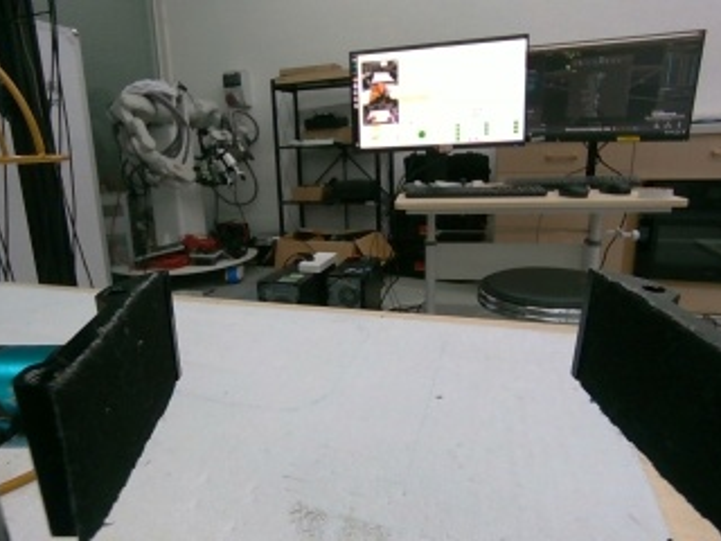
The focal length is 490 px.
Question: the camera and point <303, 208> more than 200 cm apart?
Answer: yes

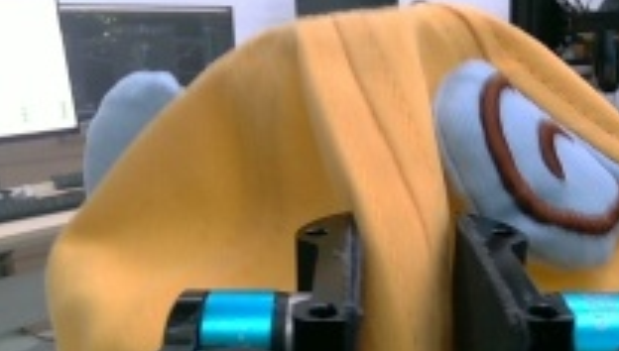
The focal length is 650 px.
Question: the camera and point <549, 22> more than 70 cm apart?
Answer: yes

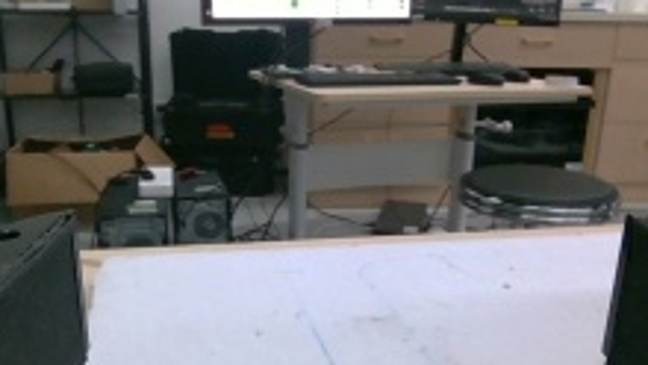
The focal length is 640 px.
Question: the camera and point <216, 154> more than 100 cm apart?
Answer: yes

